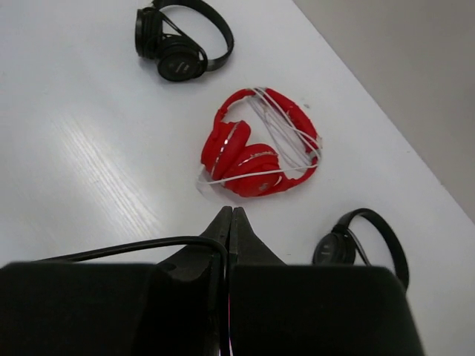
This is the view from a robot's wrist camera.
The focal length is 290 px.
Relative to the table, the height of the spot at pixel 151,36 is 57 mm.
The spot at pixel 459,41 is 179 mm above the table.
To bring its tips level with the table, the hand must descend 281 mm.
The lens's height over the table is 425 mm.
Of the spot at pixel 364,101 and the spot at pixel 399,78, the spot at pixel 364,101 is lower.
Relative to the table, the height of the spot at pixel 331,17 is 42 mm.
